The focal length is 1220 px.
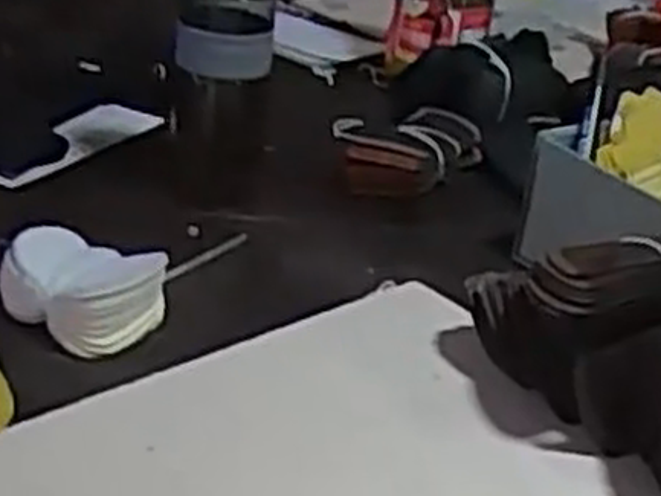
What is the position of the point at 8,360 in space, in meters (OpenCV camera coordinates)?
(-0.211, 0.074, 0.799)

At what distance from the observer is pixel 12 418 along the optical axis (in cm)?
73.5

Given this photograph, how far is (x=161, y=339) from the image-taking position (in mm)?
844

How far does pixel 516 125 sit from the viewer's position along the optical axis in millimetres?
1279

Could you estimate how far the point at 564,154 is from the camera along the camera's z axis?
37.89 inches

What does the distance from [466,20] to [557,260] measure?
1.930 ft

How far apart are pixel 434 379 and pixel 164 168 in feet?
1.400

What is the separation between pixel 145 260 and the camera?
2.797 ft

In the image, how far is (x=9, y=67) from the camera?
4.418 ft

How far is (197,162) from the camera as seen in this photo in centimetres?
116.2

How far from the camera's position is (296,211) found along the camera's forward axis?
109.6 centimetres

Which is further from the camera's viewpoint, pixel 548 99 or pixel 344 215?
pixel 548 99

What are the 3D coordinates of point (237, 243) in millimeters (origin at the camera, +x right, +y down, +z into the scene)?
(-75, -4, 982)

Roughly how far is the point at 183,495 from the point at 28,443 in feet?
0.339

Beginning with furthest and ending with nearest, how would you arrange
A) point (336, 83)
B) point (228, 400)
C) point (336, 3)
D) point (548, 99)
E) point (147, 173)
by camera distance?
point (336, 3) > point (336, 83) > point (548, 99) > point (147, 173) > point (228, 400)

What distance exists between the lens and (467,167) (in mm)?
1146

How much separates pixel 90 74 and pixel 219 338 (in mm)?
535

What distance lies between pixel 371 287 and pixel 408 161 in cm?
20.6

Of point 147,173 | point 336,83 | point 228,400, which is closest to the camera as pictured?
point 228,400

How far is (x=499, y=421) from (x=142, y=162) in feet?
1.627

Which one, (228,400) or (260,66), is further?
(260,66)

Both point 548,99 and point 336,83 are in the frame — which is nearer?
point 548,99

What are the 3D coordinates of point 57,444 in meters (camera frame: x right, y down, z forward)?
(-0.164, 0.118, 0.731)
